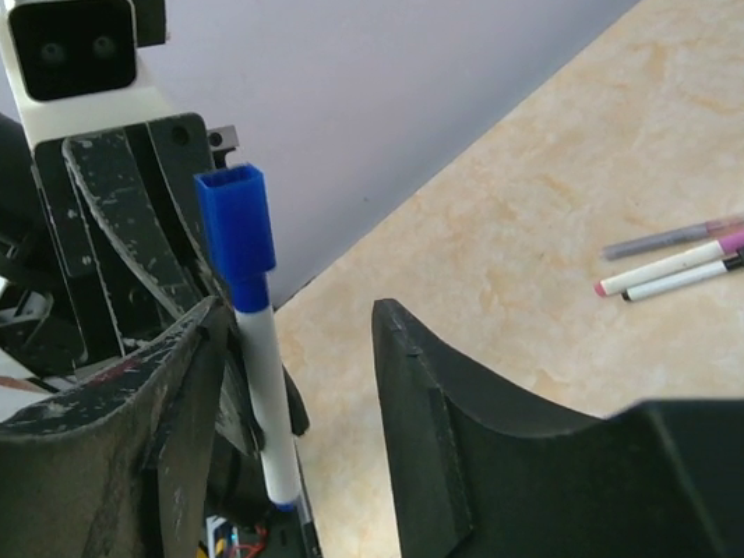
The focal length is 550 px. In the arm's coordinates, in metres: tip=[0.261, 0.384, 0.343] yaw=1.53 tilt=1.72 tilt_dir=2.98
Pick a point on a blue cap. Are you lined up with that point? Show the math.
Blue cap: at (233, 201)
Going straight down, the gripper lands: below the picture
Offset right in the picture ≈ 0.016 m
Offset up in the picture ≈ -0.010 m, after correcting for the viewing angle (in raw pixels, the point is above the landing spot)
Picture right, in the arm's axes = (cos(yaw), sin(yaw)) = (cos(1.53), sin(1.53)) = (0.041, 0.999)
Picture up, in the arm's axes = (-sin(yaw), cos(yaw)) = (-0.999, 0.041)
Move = offset right × picture right + offset up × picture up = 0.016 × (0.041, 0.999) + (-0.010) × (-0.999, 0.041) = (0.011, 0.016) m
Goal = tip + move = (0.261, 0.384) + (0.011, 0.016) = (0.272, 0.400) m
Length of the move = √(0.011² + 0.016²) = 0.019 m
Lined up (within 0.02 m)? 0.019 < 0.02, so yes
